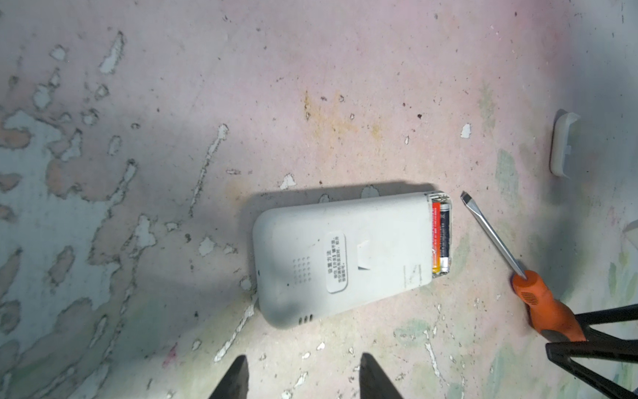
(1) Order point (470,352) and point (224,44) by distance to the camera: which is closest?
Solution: Point (224,44)
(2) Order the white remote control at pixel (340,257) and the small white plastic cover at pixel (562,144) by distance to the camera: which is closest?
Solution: The white remote control
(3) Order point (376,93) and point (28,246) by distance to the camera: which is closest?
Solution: Point (28,246)
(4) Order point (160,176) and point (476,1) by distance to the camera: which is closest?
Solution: Point (160,176)
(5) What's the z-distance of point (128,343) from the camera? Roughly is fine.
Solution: Approximately 9 centimetres
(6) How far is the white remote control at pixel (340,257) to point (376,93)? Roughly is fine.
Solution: Approximately 9 centimetres
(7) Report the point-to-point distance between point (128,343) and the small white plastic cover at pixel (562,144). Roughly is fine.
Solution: Approximately 37 centimetres
